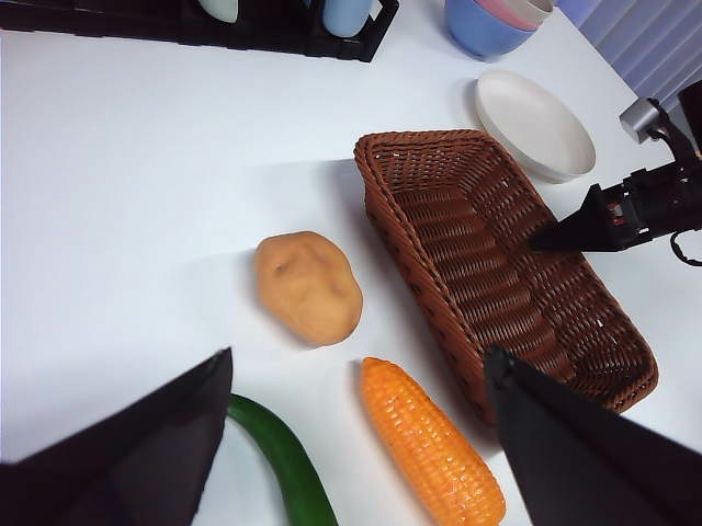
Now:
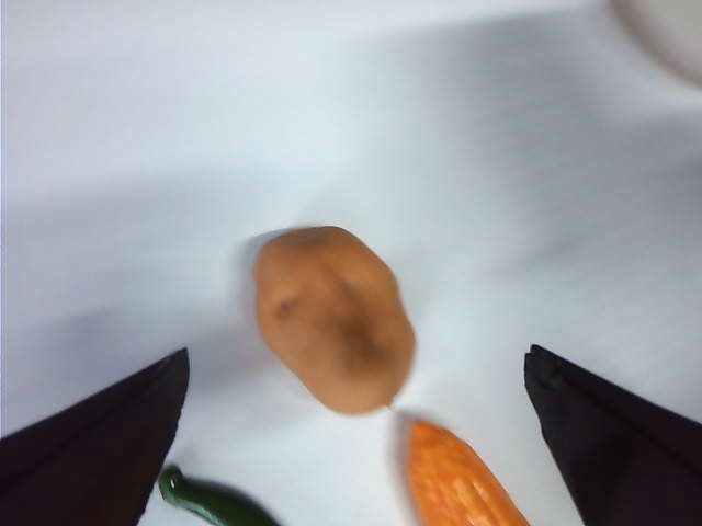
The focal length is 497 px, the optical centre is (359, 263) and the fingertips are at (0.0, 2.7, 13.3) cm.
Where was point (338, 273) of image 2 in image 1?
[313, 248]
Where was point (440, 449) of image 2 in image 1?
[383, 366]
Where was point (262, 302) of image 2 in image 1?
[265, 270]
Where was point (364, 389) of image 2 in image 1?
[333, 314]
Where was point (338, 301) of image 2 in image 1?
[314, 261]
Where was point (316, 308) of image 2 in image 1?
[300, 265]
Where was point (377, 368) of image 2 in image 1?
[341, 301]
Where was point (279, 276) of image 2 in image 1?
[275, 250]
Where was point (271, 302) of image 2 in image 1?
[270, 267]
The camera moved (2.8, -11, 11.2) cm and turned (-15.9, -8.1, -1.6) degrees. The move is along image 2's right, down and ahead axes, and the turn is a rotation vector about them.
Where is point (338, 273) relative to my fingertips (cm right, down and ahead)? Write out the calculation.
Same point in image 1: (313, 248)
Lens distortion: small
Corrected for the turn = (313, 248) rotated by (15.9, 8.1, 1.6) degrees = (386, 105)
Disparity in y = 105 - 273 = -168 px
Pixels from centre = 105 - 263 = -158 px
Depth = (focal length * move down - pixels from centre * move ahead) / disparity = (497 * (-11) - (-158) * 11.2) / (-168) = (-5467 - (-1769.6)) / (-168) = -3697.4 / (-168) = 22.0 cm
Right of the camera = (x - centre x) * depth / focal length = (338 - 359) * 22.0 / 497 = -0.9 cm
Down from the camera = (y - centre y) * depth / focal length = (273 - 263) * 22.0 / 497 = 0.4 cm
Offset = (right, down, depth) - fingertips = (-0.9, 0.4, 22.0) - (0.0, 2.7, 13.3) = (-0.9, -2.3, 8.7) cm
Between the fingers? no
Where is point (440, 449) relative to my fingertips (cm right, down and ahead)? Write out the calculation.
Same point in image 1: (383, 366)
Lens distortion: small
Corrected for the turn = (383, 366) rotated by (15.9, 8.1, 1.6) degrees = (453, 229)
Disparity in y = 229 - 449 = -220 px
Pixels from centre = 229 - 263 = -34 px
Depth = (focal length * move down - pixels from centre * move ahead) / disparity = (497 * (-11) - (-34) * 11.2) / (-220) = (-5467 - (-380.8)) / (-220) = -5086.2 / (-220) = 23.1 cm
Right of the camera = (x - centre x) * depth / focal length = (440 - 359) * 23.1 / 497 = 3.8 cm
Down from the camera = (y - centre y) * depth / focal length = (449 - 263) * 23.1 / 497 = 8.6 cm
Offset = (right, down, depth) - fingertips = (3.8, 8.6, 23.1) - (0.0, 2.7, 13.3) = (3.8, 5.9, 9.8) cm
Between the fingers? no
